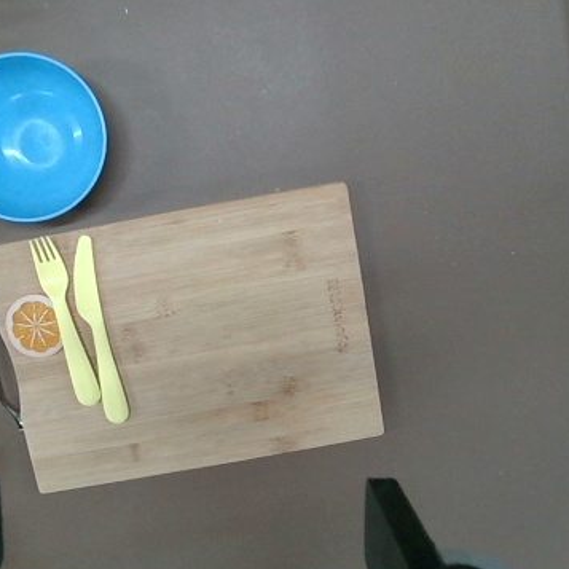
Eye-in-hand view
How much does the wrist need to advance for the fingertips to be even with the orange @ x=32, y=327 (cm)? Round it. Leave out the unit.
39
How far is the cutting board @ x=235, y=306 from where the picture was taken (cm)? Round it. Leave out the unit.
55
Compared with the jaws, is the orange @ x=32, y=327 on the left or the right?
left
